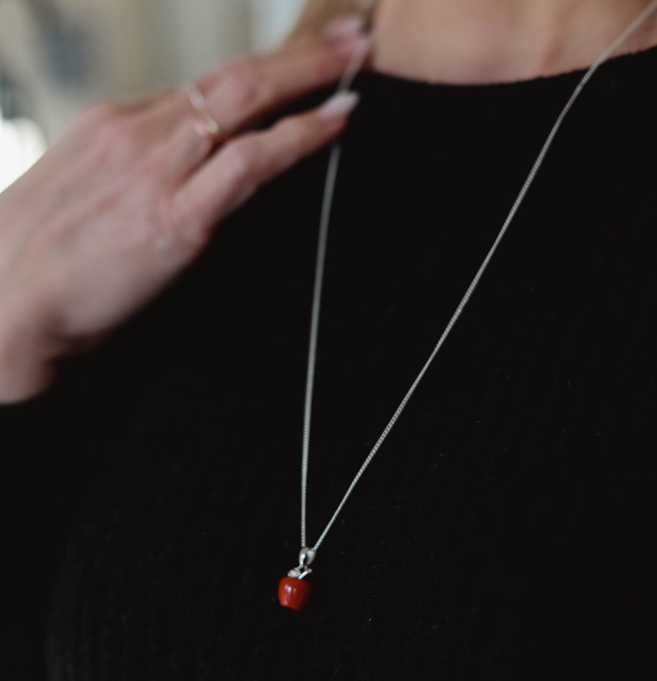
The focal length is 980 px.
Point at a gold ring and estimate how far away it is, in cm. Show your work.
Location: (202, 110)
Edges: (187, 83), (217, 136)
Size in pixels = √((217 − 187)² + (136 − 83)²) = 61 px
Real size ≈ 2.1 cm
Depth = focal length × real size / size in pixels = 980 × 2.1 / 61 = 33.7 cm
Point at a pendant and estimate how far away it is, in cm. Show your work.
Location: (297, 583)
Edges: (290, 607), (307, 548)
Size in pixels = √((307 − 290)² + (607 − 548)²) = 61 px
Real size ≈ 1.7 cm
Depth = focal length × real size / size in pixels = 980 × 1.7 / 61 = 27.3 cm
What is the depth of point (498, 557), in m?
0.247
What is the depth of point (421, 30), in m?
0.326
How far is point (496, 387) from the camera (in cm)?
26.4
